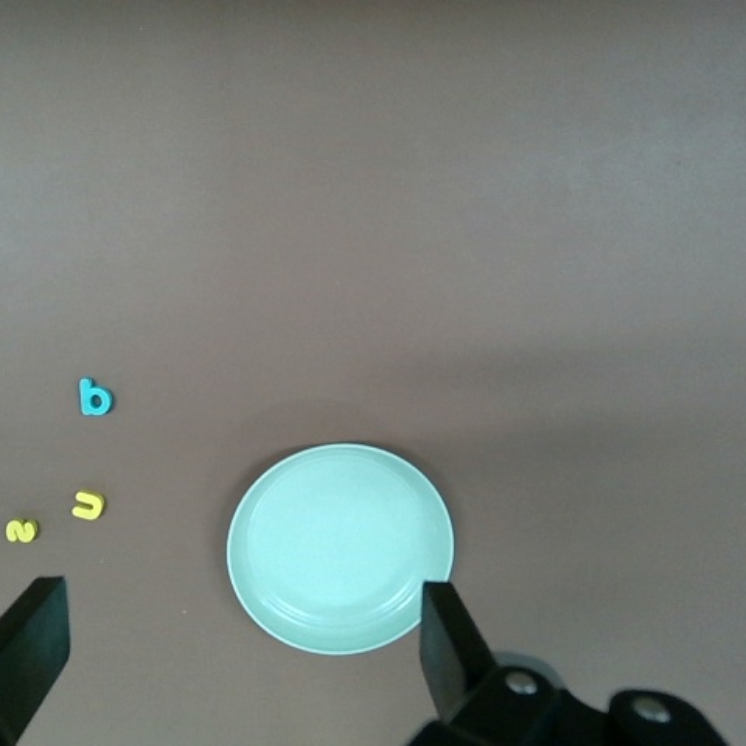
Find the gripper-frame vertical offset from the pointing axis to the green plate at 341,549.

It's 14.2 centimeters down in the gripper's frame.

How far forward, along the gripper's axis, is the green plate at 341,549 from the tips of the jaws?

Around 36.9 centimeters forward.

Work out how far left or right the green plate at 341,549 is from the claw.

6.1 centimeters to the right, more or less.

